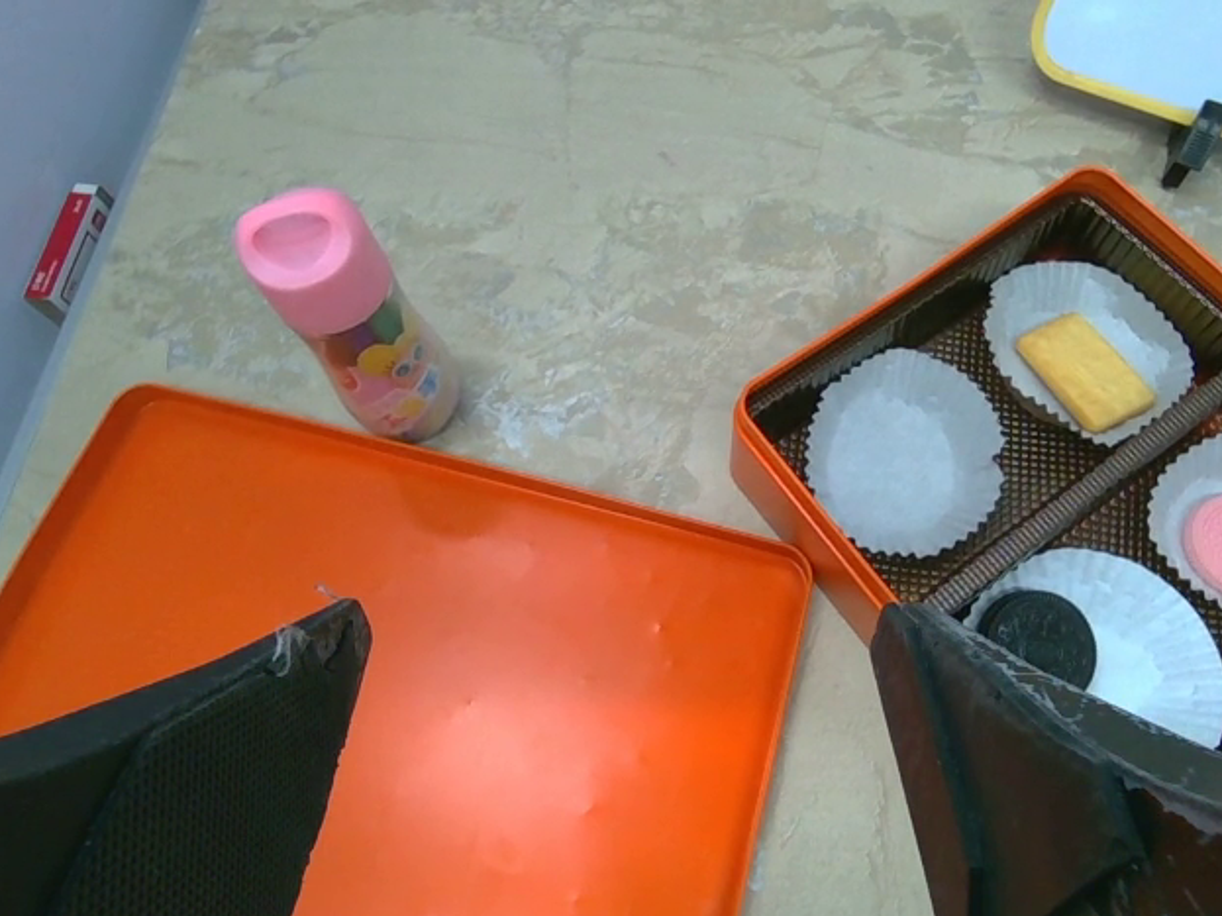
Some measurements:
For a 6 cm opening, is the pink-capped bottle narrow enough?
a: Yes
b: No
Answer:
a
